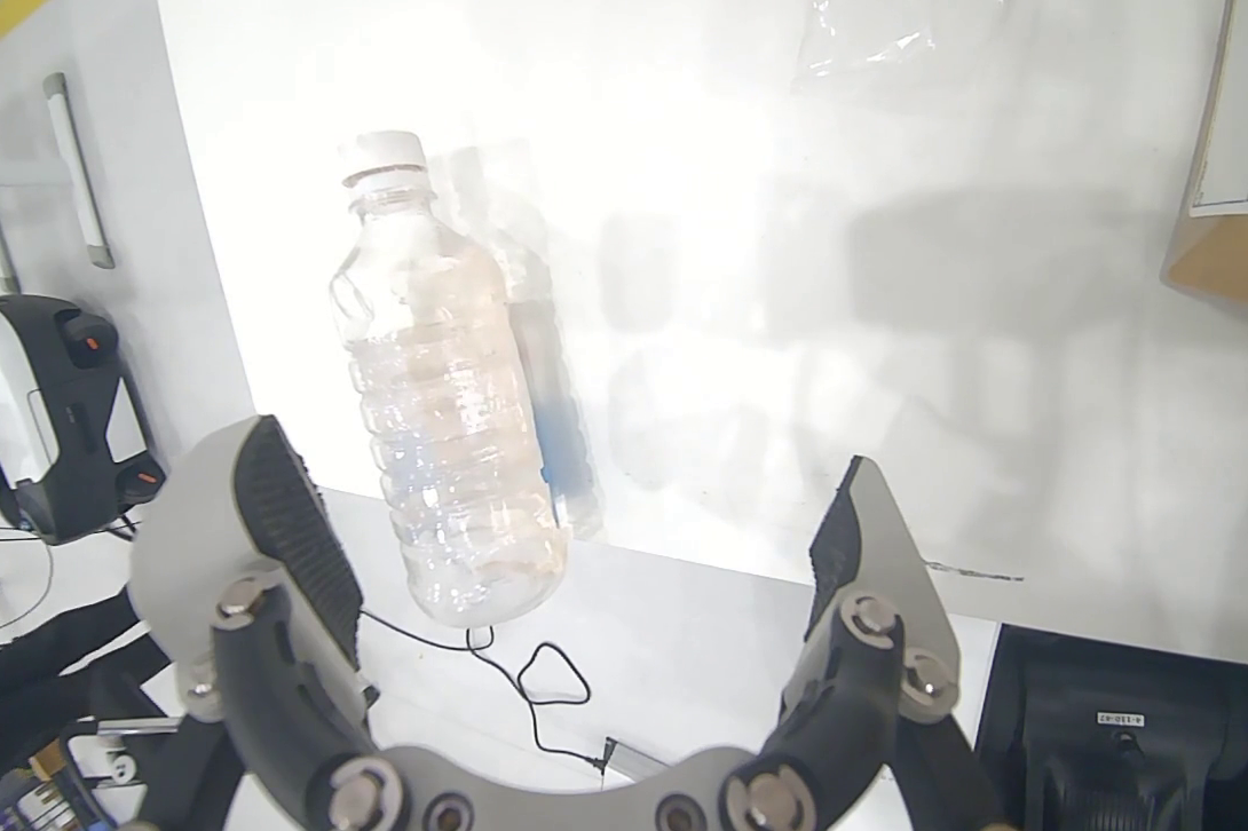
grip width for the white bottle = 5.9 centimetres
